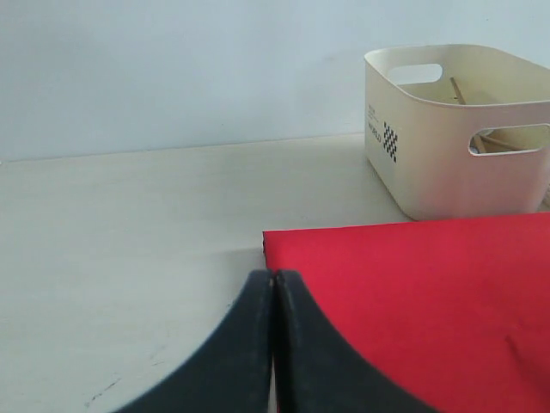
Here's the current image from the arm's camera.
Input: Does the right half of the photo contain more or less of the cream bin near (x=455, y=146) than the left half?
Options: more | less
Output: more
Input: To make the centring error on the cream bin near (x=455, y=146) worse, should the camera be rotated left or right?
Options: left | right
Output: left
